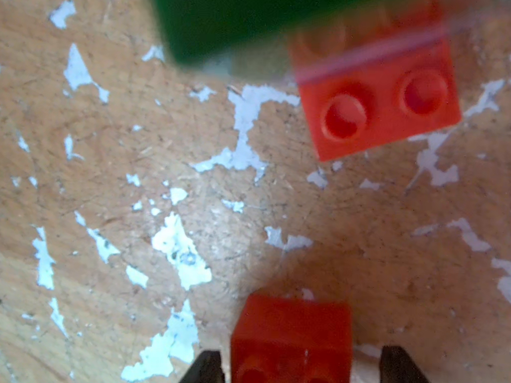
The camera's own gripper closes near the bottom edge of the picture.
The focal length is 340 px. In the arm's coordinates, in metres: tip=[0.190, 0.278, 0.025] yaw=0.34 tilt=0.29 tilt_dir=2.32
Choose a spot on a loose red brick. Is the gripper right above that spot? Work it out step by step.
Loose red brick: at (292, 382)
Spot straight below the gripper: (303, 367)
Offset right in the image ~ -0.002 m
Offset up in the image ~ 0.003 m
Image right, in the arm's axes = (cos(yaw), sin(yaw)) = (cos(0.34), sin(0.34)) = (0.943, 0.333)
Image up, in the arm's axes = (-sin(yaw), cos(yaw)) = (-0.333, 0.943)
Move = offset right * image right + offset up * image up = -0.002 * (0.943, 0.333) + 0.003 * (-0.333, 0.943) = (-0.003, 0.002) m
New position = tip + move = (0.190, 0.278) + (-0.003, 0.002) = (0.187, 0.280) m
Distance to move = sqrt((-0.003)**2 + 0.002**2) = 0.004 m
Lined up (within 0.02 m)? 0.004 < 0.02, so yes
